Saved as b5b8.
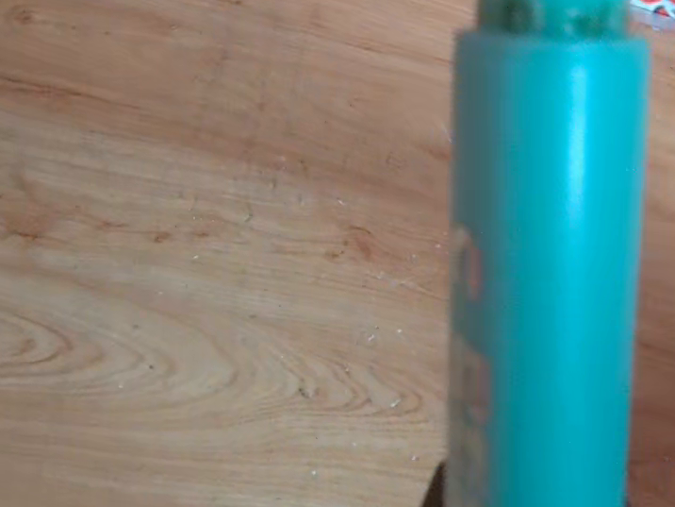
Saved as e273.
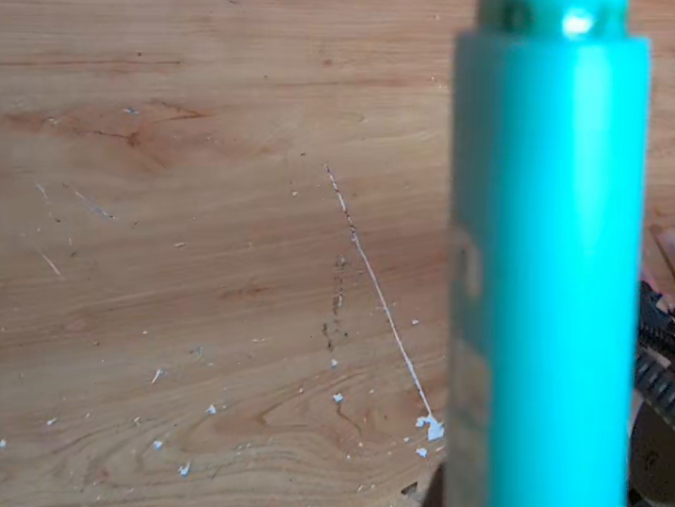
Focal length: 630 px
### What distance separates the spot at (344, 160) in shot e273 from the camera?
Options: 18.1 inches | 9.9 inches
18.1 inches

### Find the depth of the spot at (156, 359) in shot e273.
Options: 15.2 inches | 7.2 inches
15.2 inches

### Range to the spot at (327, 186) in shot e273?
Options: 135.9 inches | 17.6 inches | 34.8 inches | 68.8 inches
17.6 inches

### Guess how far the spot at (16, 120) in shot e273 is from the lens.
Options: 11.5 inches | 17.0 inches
17.0 inches

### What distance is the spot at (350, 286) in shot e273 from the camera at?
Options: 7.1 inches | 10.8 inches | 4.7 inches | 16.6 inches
16.6 inches

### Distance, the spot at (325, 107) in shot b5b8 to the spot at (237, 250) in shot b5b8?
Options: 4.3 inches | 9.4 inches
4.3 inches

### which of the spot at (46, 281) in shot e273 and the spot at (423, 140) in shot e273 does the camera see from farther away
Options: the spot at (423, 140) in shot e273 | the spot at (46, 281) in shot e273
the spot at (423, 140) in shot e273

